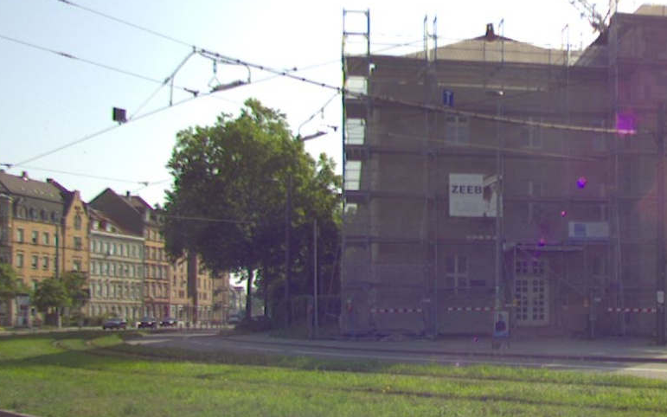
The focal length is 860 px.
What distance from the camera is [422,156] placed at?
39.2 meters

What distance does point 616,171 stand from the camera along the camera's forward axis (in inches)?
1470

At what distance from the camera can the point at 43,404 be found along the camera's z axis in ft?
47.3

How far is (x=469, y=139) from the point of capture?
4085 cm

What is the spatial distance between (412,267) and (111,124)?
2149 cm

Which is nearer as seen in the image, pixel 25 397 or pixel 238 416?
pixel 238 416

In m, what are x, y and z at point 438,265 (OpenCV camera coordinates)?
(4.87, 2.53, 40.06)

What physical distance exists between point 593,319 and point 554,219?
21.3 ft

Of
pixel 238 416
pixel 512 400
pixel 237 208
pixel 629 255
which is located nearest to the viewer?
pixel 238 416

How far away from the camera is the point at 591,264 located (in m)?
40.1

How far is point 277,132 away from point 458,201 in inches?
1375

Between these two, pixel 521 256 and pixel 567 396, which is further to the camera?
pixel 521 256

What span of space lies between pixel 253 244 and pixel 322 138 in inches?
1711

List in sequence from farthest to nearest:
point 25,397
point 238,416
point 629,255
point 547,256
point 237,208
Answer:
point 237,208
point 629,255
point 547,256
point 25,397
point 238,416

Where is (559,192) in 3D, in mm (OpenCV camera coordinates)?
(10754, -841, 40498)

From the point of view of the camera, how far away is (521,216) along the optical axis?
3872 cm

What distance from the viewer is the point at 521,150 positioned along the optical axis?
1541 inches

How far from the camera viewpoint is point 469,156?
39208 millimetres

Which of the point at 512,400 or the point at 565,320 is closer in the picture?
the point at 512,400

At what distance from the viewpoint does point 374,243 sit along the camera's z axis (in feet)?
127

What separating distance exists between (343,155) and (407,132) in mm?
3628

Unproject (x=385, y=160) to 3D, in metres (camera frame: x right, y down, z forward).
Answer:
(2.48, -2.15, 40.62)

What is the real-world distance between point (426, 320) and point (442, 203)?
5.18 m
